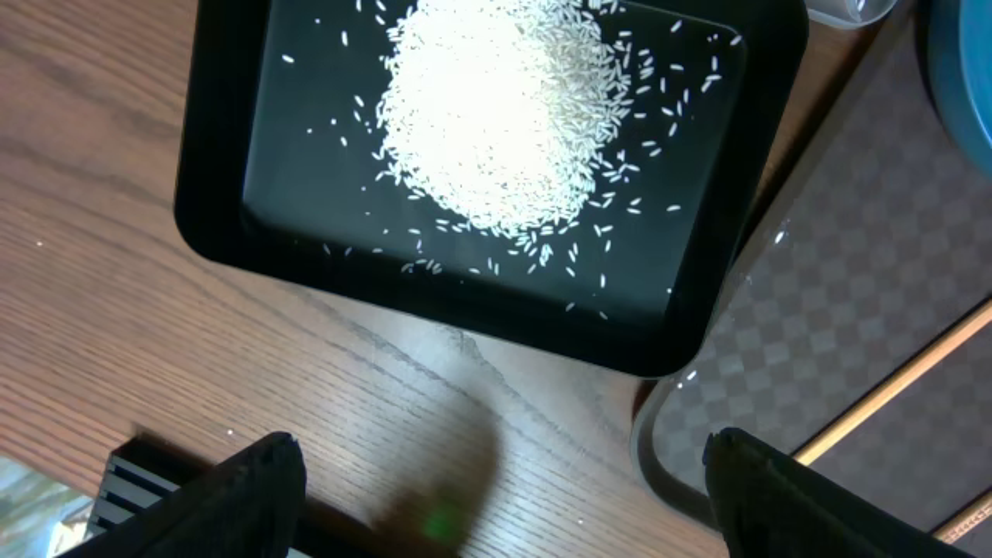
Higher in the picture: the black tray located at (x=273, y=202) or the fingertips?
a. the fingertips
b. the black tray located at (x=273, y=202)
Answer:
b.
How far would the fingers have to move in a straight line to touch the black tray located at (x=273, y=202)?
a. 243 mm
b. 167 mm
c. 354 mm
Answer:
a.
